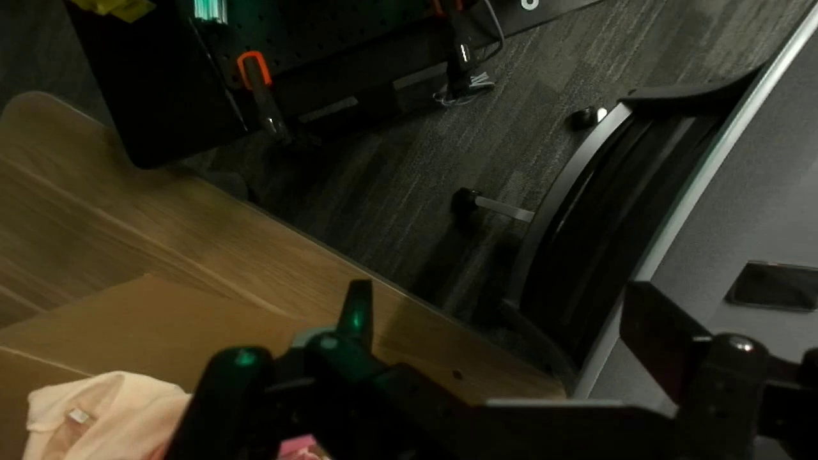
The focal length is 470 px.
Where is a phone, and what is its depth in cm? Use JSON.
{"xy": [774, 285], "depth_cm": 79.3}
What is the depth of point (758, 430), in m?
0.113
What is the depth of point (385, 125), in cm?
133.9
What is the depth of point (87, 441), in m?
0.375
